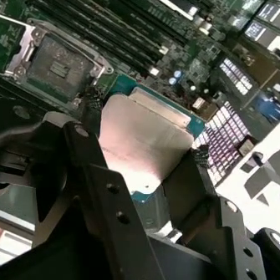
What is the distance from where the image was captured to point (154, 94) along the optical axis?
138mm

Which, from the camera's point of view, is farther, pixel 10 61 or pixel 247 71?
pixel 10 61

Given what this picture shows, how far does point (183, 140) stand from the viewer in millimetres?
147

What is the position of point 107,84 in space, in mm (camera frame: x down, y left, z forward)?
(-62, 37, 378)

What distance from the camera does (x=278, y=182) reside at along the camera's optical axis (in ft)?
1.439

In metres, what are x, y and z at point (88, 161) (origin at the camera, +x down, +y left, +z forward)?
(0.006, 0.015, 0.095)

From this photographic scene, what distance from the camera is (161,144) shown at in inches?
5.77

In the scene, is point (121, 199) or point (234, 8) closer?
point (121, 199)

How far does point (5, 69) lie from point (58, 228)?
309 millimetres

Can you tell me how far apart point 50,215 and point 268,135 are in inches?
7.65

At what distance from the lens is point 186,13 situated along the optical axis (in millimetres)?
280

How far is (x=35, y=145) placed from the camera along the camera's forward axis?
0.345 feet

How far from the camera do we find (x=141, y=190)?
15.7 cm

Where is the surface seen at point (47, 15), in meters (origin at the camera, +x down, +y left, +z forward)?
(-0.126, 0.094, 0.337)

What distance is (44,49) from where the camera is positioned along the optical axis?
1.154 ft

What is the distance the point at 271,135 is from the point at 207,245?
6.54 inches

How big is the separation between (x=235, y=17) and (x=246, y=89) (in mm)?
100

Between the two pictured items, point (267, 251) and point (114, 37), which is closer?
point (267, 251)

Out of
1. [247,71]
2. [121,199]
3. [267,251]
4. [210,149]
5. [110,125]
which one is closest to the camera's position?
[121,199]

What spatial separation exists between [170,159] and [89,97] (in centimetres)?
4.5

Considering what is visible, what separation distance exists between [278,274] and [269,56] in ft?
0.750

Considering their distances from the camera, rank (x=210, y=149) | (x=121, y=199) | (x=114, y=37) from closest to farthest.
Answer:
1. (x=121, y=199)
2. (x=210, y=149)
3. (x=114, y=37)

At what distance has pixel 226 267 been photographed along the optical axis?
86 millimetres
